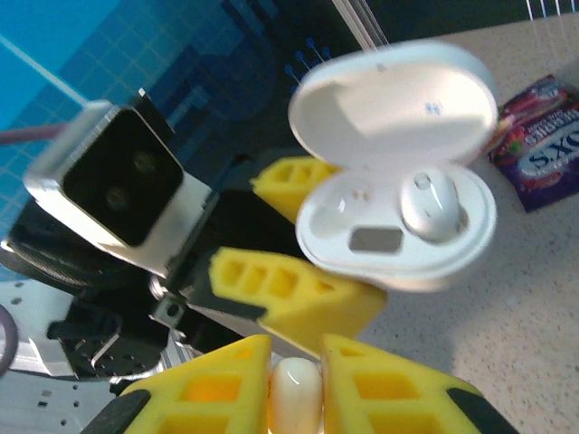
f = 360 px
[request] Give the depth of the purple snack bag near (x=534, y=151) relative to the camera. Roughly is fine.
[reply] About 37 centimeters
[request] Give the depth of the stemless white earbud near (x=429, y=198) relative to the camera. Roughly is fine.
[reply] About 9 centimeters
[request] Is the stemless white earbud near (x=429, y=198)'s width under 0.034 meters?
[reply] Yes
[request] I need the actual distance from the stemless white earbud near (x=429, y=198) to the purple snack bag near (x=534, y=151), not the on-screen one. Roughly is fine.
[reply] About 36 centimeters
